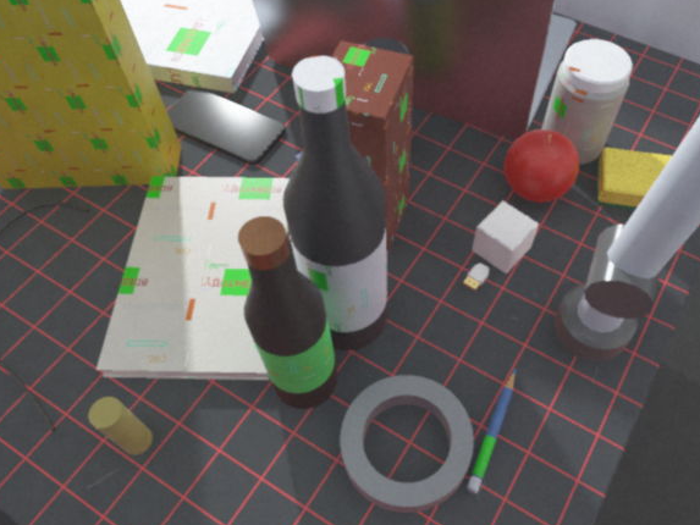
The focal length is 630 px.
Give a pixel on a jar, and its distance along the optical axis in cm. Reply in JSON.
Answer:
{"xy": [588, 95], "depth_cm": 62.4}

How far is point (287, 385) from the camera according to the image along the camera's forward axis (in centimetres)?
52.7

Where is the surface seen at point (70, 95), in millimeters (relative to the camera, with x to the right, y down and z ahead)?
(-264, -158, 619)

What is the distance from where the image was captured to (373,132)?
51.1 centimetres

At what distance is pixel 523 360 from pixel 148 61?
583 millimetres

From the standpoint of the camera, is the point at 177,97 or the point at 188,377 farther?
the point at 177,97

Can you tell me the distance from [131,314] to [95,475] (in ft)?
0.488

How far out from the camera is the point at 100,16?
1.804 feet

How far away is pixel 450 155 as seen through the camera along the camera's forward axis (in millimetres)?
729

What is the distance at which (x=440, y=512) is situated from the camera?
0.516m

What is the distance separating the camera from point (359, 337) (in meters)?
0.582

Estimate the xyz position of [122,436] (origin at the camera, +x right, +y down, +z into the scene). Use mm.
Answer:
(-184, 142, 522)

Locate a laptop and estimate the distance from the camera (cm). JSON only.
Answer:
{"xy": [409, 1], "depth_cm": 63.3}

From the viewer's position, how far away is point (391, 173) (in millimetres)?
571

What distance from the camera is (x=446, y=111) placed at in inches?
29.59

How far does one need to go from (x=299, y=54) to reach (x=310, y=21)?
0.066 meters

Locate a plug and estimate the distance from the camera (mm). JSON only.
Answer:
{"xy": [477, 276], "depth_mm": 627}

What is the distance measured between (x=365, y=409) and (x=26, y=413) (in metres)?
0.309

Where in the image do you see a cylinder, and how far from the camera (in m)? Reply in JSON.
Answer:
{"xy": [120, 425], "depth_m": 0.508}
